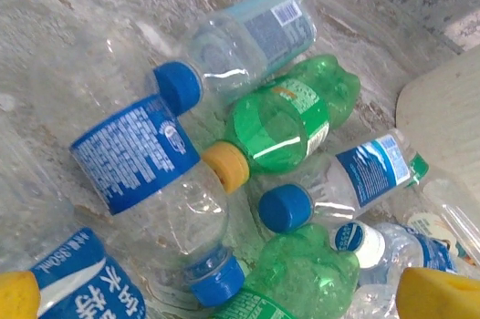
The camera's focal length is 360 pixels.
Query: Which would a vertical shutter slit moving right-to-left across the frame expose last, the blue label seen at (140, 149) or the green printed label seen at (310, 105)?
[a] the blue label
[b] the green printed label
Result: a
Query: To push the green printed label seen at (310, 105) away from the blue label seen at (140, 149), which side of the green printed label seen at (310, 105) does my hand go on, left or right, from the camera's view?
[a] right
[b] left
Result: b
